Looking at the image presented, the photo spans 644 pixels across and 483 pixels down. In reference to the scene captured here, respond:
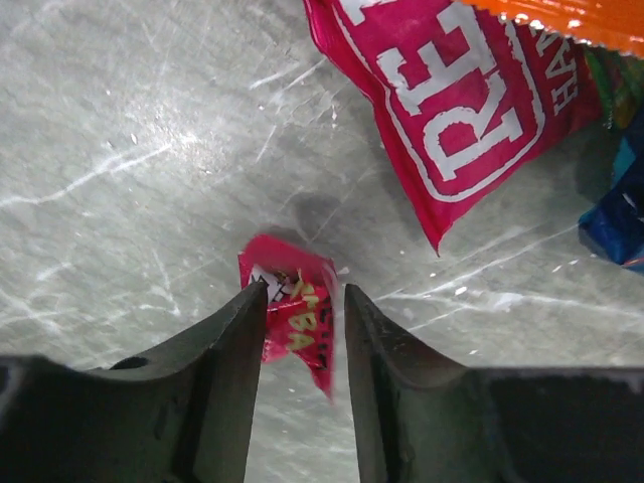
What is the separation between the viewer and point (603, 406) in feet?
0.103

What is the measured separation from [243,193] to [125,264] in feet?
0.277

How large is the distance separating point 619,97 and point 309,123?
119 mm

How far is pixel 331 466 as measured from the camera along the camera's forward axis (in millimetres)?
306

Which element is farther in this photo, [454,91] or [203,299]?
[203,299]

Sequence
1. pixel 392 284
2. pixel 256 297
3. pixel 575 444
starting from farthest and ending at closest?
pixel 392 284, pixel 256 297, pixel 575 444

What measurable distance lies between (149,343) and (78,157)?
12.2cm

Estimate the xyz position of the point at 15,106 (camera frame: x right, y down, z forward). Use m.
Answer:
(-0.144, -0.065, 0.183)

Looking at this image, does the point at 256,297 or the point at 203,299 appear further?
the point at 203,299

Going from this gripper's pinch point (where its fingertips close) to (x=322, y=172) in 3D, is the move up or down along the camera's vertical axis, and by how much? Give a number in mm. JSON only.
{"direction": "up", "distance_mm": 54}

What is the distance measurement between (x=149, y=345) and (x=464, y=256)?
0.201 m

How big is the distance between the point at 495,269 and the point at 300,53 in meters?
0.149

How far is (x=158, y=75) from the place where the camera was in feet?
0.572

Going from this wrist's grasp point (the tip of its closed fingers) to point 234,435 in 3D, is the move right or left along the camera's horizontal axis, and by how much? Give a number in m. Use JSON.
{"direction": "left", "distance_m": 0.023}

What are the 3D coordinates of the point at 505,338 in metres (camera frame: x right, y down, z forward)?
(0.112, 0.057, 0.238)

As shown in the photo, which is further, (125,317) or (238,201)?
(125,317)

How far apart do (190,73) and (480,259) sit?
171mm

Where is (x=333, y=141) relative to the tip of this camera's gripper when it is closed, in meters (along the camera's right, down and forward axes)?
(0.005, -0.067, 0.036)

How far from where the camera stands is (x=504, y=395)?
1.26 inches

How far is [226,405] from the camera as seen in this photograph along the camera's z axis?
9.0 cm

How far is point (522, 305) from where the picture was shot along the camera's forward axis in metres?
0.226

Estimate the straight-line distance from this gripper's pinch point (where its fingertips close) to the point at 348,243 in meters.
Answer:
0.066

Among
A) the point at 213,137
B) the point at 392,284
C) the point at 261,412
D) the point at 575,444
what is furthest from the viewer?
the point at 261,412

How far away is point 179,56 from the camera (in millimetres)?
170

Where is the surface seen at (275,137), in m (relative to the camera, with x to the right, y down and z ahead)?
(-0.021, -0.050, 0.186)

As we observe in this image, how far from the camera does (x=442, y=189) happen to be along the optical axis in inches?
6.09

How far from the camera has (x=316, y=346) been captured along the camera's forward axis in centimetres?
18.1
